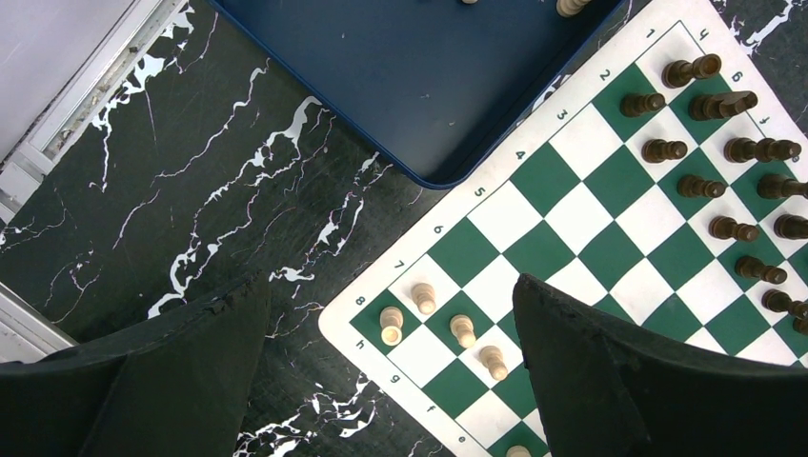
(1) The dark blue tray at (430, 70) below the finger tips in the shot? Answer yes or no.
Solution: No
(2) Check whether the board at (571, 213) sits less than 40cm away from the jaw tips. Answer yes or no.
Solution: Yes
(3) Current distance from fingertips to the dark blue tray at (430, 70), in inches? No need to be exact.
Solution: 7in
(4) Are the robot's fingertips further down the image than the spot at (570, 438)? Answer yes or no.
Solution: No
